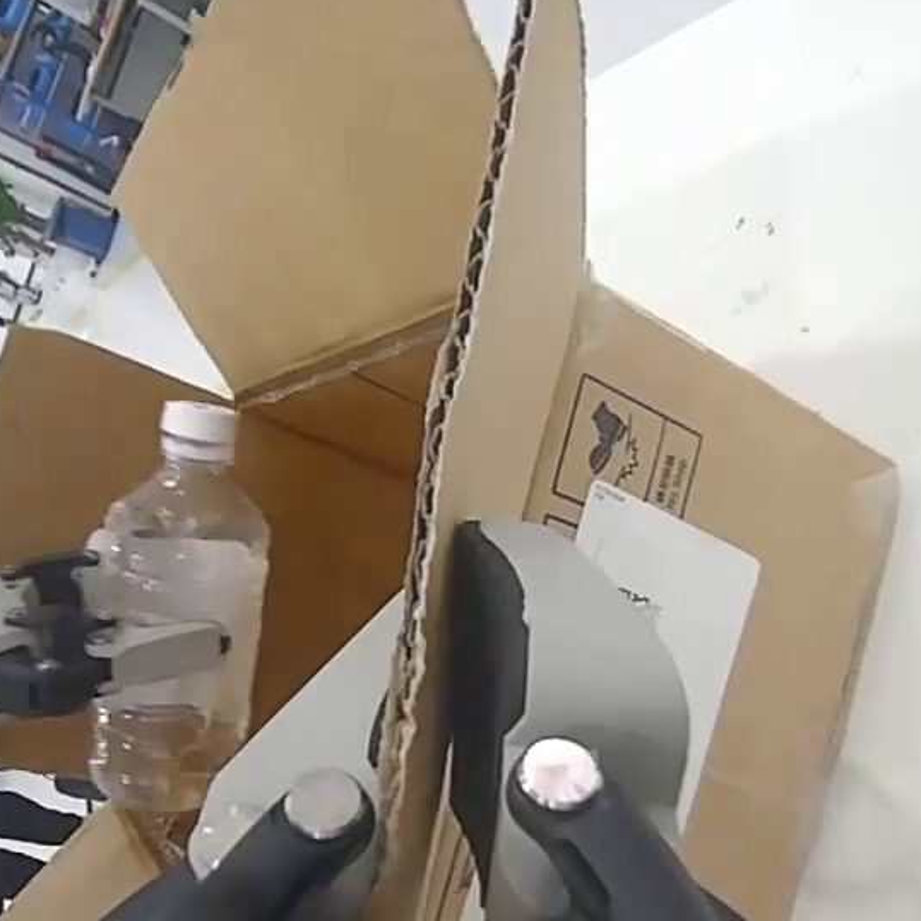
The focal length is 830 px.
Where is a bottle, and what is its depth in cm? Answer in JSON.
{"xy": [180, 541], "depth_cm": 33.7}
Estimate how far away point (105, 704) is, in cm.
34.7
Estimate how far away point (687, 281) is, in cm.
42.0
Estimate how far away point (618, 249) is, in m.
0.47
